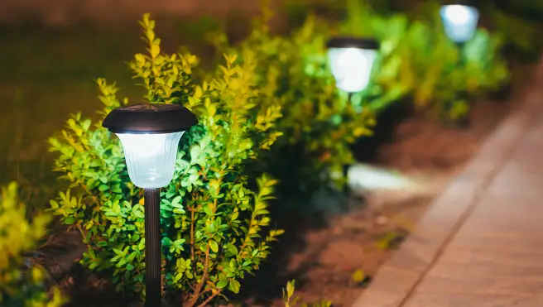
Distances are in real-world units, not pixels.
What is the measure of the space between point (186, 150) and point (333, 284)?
164 centimetres

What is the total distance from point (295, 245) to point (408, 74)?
435 centimetres

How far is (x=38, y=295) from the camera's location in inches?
122

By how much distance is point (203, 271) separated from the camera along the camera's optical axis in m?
4.41

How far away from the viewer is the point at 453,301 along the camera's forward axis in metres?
4.89

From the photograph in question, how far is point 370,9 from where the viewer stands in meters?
11.9

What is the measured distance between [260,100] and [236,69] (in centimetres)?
121

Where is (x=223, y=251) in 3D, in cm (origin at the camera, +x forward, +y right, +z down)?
(448, -28, 56)

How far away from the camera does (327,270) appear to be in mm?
5730

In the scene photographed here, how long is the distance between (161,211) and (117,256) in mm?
339

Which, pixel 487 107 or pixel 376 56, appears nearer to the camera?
pixel 376 56

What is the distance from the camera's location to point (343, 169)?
7199mm

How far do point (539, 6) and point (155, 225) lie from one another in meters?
10.9

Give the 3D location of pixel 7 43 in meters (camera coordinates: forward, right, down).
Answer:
(17.19, -5.77, -2.40)

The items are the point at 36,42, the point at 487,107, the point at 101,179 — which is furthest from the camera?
the point at 36,42

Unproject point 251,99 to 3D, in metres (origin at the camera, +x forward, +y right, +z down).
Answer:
(4.84, -0.12, -0.33)

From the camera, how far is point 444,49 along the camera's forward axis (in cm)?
1055

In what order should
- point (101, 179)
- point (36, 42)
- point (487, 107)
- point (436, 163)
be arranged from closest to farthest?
point (101, 179) < point (436, 163) < point (487, 107) < point (36, 42)

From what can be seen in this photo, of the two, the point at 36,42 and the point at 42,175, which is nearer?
the point at 42,175

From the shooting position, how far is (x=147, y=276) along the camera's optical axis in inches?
156

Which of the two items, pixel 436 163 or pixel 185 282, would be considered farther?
pixel 436 163

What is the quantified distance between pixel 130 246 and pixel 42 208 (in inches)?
52.7

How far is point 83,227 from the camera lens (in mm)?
4453
